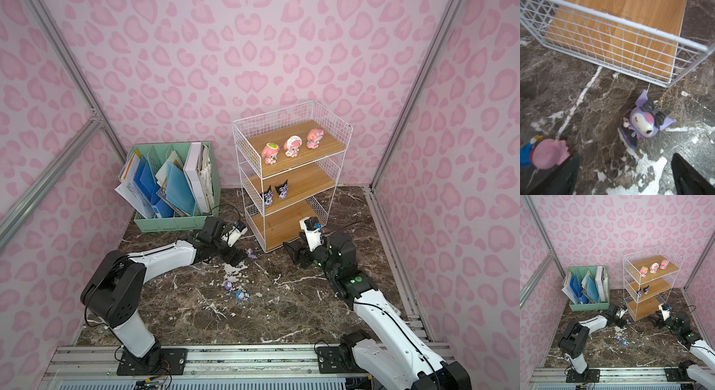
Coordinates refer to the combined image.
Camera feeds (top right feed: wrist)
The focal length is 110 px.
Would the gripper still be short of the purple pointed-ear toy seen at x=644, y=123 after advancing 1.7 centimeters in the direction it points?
Yes

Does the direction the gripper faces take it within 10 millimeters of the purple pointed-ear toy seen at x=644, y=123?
No

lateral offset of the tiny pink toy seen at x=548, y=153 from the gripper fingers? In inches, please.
3.3 inches left

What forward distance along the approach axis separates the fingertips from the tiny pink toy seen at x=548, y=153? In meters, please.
0.017 meters

